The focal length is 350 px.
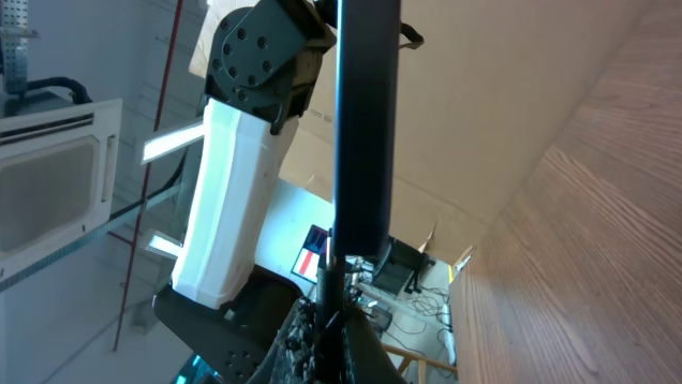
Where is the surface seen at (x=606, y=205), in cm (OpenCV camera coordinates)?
(37.8, 1.9, 49.5)

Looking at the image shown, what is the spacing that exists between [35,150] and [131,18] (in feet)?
4.901

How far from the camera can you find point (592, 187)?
0.544 metres

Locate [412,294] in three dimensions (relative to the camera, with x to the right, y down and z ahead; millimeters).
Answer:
(711, 1024, 3488)

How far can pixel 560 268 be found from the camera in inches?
20.48

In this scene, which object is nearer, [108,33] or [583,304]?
[583,304]

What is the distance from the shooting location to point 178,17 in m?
3.160

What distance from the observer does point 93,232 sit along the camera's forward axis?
3.093m

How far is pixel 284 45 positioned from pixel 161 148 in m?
3.062

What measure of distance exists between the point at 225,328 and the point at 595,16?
838 millimetres

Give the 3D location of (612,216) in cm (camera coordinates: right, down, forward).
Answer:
(37.1, 3.3, 47.5)

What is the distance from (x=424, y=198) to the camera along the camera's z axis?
896 millimetres

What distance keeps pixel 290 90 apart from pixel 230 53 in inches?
1.78

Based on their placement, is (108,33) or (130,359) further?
(130,359)

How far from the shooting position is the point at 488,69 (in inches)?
29.43

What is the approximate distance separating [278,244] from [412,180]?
347.8 cm

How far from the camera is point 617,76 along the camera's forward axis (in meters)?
0.633

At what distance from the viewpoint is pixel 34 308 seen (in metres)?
3.178

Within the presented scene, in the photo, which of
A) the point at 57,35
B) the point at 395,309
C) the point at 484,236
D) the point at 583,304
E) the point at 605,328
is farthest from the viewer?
the point at 395,309

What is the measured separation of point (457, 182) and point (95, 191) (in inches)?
106.71

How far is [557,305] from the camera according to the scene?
0.490 meters

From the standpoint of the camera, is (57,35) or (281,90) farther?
(57,35)

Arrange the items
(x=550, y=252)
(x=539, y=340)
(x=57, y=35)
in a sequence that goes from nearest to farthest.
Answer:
(x=539, y=340)
(x=550, y=252)
(x=57, y=35)
